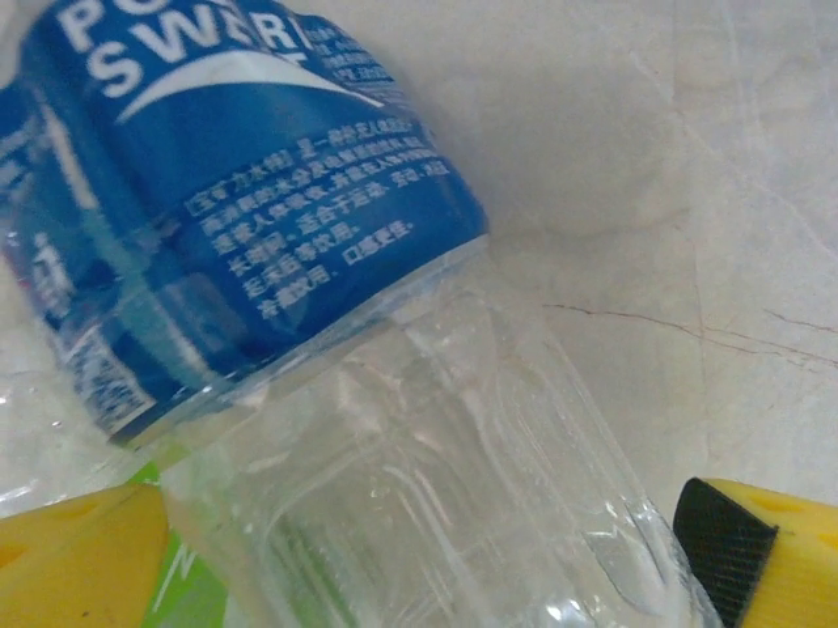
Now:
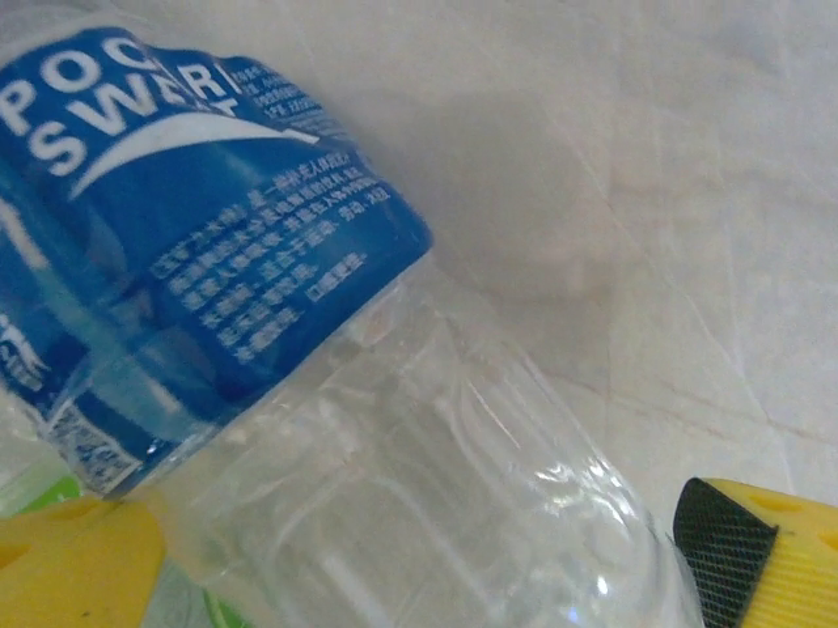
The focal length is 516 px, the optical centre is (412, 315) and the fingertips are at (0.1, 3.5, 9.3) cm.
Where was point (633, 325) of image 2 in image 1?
[722, 248]
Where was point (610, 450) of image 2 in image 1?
[710, 399]
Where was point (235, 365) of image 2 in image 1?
[257, 318]
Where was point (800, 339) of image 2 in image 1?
out of view
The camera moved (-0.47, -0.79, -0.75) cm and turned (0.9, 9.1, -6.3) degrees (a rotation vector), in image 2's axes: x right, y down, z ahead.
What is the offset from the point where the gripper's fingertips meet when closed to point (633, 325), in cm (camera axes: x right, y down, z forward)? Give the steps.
In image 1: (722, 248)
Lens distortion: small
Corrected for the turn = (722, 248) rotated by (-0.9, -9.1, 6.3) degrees = (624, 288)
Disparity in y = 288 - 325 = -37 px
Pixels from centre = 288 - 315 = -27 px
Depth = (focal length · move down - pixels from centre · move ahead) / disparity = (516 · (-0.79) - (-27) · (-0.75)) / (-37) = (-407.64 - 20.25) / (-37) = -427.89 / (-37) = 11.6 cm
Right of the camera = (x - centre x) · depth / focal length = (633 - 412) · 11.6 / 516 = 5.0 cm
Down from the camera = (y - centre y) · depth / focal length = (325 - 315) · 11.6 / 516 = 0.2 cm
From the fingertips = (right, down, depth) - fingertips = (5.0, 0.2, 11.6) - (0.1, 3.5, 9.3) = (4.9, -3.3, 2.3) cm
Between the fingers? no
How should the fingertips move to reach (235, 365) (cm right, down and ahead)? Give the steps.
In image 1: (257, 318)
Lens distortion: small
Corrected for the turn = (257, 318) rotated by (-0.9, -9.1, 6.3) degrees = (163, 304)
Disparity in x = 163 - 235 = -72 px
Pixels from centre = 163 - 412 = -249 px
Depth = (focal length · move right - pixels from centre · move ahead) / disparity = (516 · (-0.47) - (-249) · (-0.75)) / (-72) = (-242.52 - 186.75) / (-72) = -429.27 / (-72) = 6.0 cm
Right of the camera = (x - centre x) · depth / focal length = (235 - 412) · 6.0 / 516 = -2.1 cm
Down from the camera = (y - centre y) · depth / focal length = (365 - 315) · 6.0 / 516 = 0.6 cm
From the fingertips = (right, down, depth) - fingertips = (-2.1, 0.6, 6.0) - (0.1, 3.5, 9.3) = (-2.2, -2.9, -3.3) cm
Between the fingers? no
